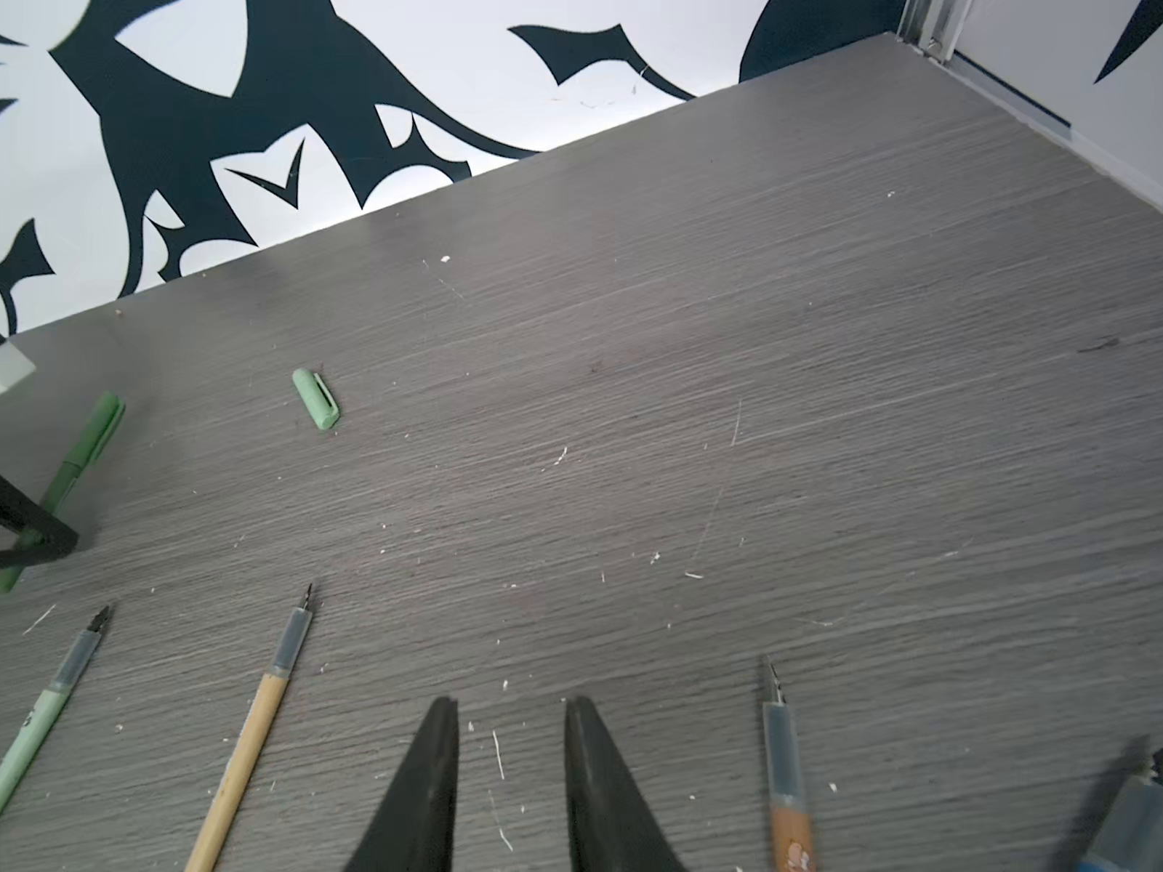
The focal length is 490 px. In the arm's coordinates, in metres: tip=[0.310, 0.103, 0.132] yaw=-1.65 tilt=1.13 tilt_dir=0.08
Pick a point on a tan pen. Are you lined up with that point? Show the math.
Tan pen: at (255, 725)
Where the gripper would land, going straight down: (607, 771)
Gap right in the picture: about -0.159 m
Gap up in the picture: about 0.021 m
Picture right, in the arm's axes = (cos(yaw), sin(yaw)) = (cos(-1.65), sin(-1.65)) = (-0.079, -0.997)
Picture up, in the arm's axes = (-sin(yaw), cos(yaw)) = (0.997, -0.079)
Move = gap right * picture right + gap up * picture up = -0.159 * (-0.079, -0.997) + 0.021 * (0.997, -0.079) = (0.033, 0.157) m
Goal = tip + move = (0.310, 0.103) + (0.033, 0.157) = (0.343, 0.260) m
Length of the move = sqrt(0.033^2 + 0.157^2) = 0.160 m
Lined up (within 0.02 m)? 0.160 >= 0.02, so no
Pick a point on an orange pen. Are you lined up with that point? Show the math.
Orange pen: at (783, 771)
Where the gripper would land, going straight down: (607, 771)
Gap right in the picture: about 0.062 m
Gap up in the picture: about -0.002 m
Picture right, in the arm's axes = (cos(yaw), sin(yaw)) = (cos(-1.65), sin(-1.65)) = (-0.079, -0.997)
Picture up, in the arm's axes = (-sin(yaw), cos(yaw)) = (0.997, -0.079)
Move = gap right * picture right + gap up * picture up = 0.062 * (-0.079, -0.997) + (-0.002) * (0.997, -0.079) = (-0.007, -0.062) m
Goal = tip + move = (0.310, 0.103) + (-0.007, -0.062) = (0.303, 0.041) m
Length of the move = sqrt((-0.007)^2 + (-0.062)^2) = 0.062 m
Lined up (within 0.02 m)? 0.062 >= 0.02, so no
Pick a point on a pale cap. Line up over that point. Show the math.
Pale cap: at (315, 398)
Where the gripper would land, going straight down: (607, 771)
Gap right in the picture: about -0.174 m
Gap up in the picture: about 0.208 m
Picture right, in the arm's axes = (cos(yaw), sin(yaw)) = (cos(-1.65), sin(-1.65)) = (-0.079, -0.997)
Picture up, in the arm's axes = (-sin(yaw), cos(yaw)) = (0.997, -0.079)
Move = gap right * picture right + gap up * picture up = -0.174 * (-0.079, -0.997) + 0.208 * (0.997, -0.079) = (0.221, 0.157) m
Goal = tip + move = (0.310, 0.103) + (0.221, 0.157) = (0.531, 0.260) m
Length of the move = sqrt(0.221^2 + 0.157^2) = 0.271 m
Already lined up (within 0.02 m)? 0.271 >= 0.02, so no
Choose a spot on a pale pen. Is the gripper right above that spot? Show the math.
Pale pen: at (20, 754)
Where the gripper would land, going straight down: (607, 771)
Gap right in the picture: about -0.305 m
Gap up in the picture: about 0.014 m
Picture right, in the arm's axes = (cos(yaw), sin(yaw)) = (cos(-1.65), sin(-1.65)) = (-0.079, -0.997)
Picture up, in the arm's axes = (-sin(yaw), cos(yaw)) = (0.997, -0.079)
Move = gap right * picture right + gap up * picture up = -0.305 * (-0.079, -0.997) + 0.014 * (0.997, -0.079) = (0.038, 0.303) m
Goal = tip + move = (0.310, 0.103) + (0.038, 0.303) = (0.348, 0.406) m
Length of the move = sqrt(0.038^2 + 0.303^2) = 0.305 m
Lined up (within 0.02 m)? 0.305 >= 0.02, so no
